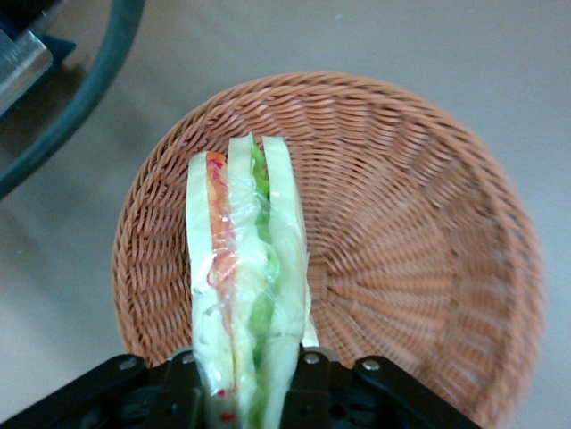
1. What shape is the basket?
Round and shallow
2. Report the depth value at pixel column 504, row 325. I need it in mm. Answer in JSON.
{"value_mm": 210}
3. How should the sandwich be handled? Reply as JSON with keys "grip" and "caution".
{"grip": "gentle, on the outer bread faces", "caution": "avoid crushing the soft bread or tearing the wrap"}
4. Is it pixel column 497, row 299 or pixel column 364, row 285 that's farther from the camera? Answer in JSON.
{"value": "pixel column 364, row 285"}
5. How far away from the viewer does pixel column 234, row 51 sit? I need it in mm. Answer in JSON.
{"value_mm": 290}
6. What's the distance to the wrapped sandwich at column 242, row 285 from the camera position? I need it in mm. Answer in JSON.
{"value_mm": 112}
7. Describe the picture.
A black gripper holds a plastic-wrapped white-bread sandwich over a brown wicker basket on a pale grey surface, with a blue-grey cable at the upper left.
